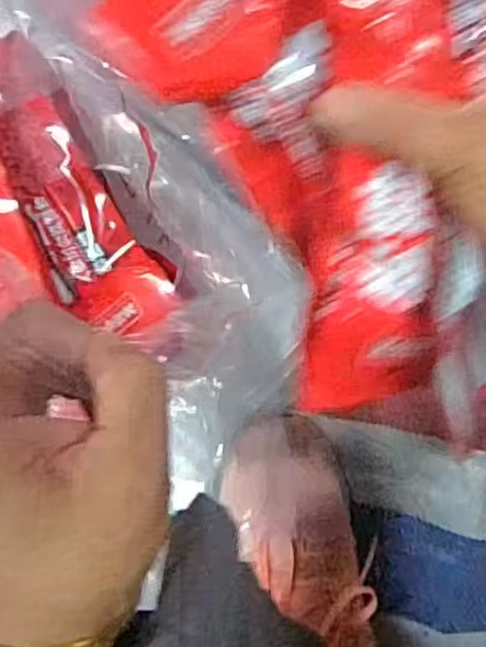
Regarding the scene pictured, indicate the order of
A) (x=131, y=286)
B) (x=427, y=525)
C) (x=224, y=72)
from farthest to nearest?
1. (x=427, y=525)
2. (x=131, y=286)
3. (x=224, y=72)

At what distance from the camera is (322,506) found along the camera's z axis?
46.5 centimetres

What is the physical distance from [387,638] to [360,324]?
33.0cm

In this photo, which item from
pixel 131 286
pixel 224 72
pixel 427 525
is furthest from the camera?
pixel 427 525

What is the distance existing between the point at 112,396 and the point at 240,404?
0.855 ft

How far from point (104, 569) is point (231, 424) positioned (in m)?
0.264

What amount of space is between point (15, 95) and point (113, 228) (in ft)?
0.330

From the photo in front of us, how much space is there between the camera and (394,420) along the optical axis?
0.496 m

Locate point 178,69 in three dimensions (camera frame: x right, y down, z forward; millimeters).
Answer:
(-23, -93, 242)

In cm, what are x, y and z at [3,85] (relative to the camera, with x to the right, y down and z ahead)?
(-13.7, -14.0, 40.0)

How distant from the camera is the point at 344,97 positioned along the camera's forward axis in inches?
9.51

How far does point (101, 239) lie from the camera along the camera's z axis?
390 millimetres

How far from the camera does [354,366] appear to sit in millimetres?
282

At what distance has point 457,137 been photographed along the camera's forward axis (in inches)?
9.06

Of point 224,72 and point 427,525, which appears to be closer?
point 224,72

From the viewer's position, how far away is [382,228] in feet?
0.858

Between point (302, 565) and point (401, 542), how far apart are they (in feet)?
0.303

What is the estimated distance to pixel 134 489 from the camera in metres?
0.217

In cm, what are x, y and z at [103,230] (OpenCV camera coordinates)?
(-7.6, -5.4, 39.0)

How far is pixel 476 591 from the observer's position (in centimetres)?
49.4

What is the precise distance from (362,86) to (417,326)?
0.100 meters

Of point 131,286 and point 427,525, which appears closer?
point 131,286
